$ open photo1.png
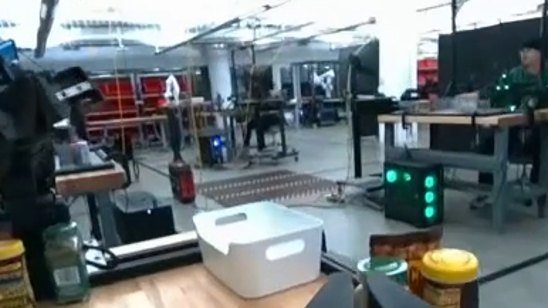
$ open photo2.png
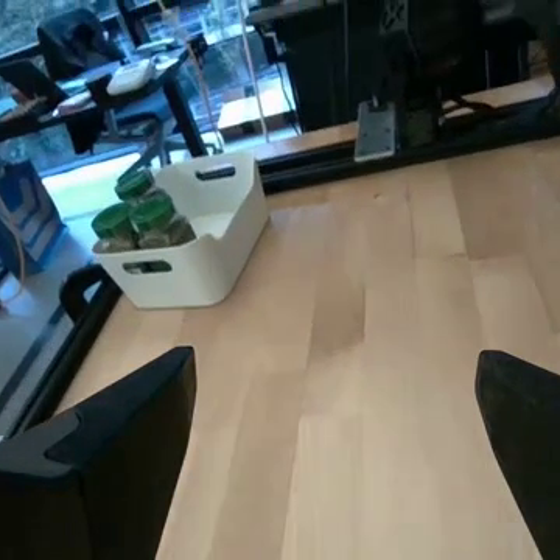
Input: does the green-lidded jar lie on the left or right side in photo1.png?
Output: Left.
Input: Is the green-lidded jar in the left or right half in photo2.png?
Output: Left.
